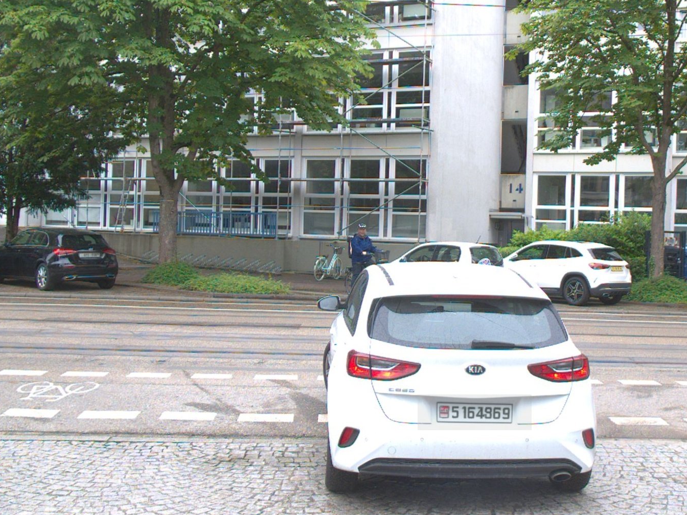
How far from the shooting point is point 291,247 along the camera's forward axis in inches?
1194

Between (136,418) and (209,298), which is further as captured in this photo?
(209,298)

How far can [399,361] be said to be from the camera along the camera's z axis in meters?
4.98

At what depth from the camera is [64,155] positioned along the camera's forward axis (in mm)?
24931

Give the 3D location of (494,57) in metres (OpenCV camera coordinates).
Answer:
(6.41, -8.10, 34.52)

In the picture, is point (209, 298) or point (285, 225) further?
point (285, 225)

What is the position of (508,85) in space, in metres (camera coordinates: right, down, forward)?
(7.88, -7.85, 38.88)

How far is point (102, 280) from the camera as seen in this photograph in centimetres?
2128

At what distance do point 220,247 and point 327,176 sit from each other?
5259 mm

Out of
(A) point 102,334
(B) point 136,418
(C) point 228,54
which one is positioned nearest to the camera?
(B) point 136,418

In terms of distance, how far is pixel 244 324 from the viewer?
1411 centimetres

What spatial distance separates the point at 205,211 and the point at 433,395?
29.7 m

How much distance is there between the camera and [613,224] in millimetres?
33033

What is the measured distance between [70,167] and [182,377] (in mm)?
17432

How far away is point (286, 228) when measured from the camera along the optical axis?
31410 mm

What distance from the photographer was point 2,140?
25.3 meters

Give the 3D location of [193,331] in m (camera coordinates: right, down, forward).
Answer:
(-2.30, 1.08, 12.96)

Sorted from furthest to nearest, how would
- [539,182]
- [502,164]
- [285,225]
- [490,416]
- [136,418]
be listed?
1. [502,164]
2. [539,182]
3. [285,225]
4. [136,418]
5. [490,416]

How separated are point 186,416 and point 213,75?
1583 centimetres

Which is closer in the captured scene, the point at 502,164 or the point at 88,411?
the point at 88,411

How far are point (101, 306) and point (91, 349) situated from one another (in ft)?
20.6

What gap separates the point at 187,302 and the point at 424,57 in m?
13.5

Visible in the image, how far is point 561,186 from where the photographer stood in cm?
3915
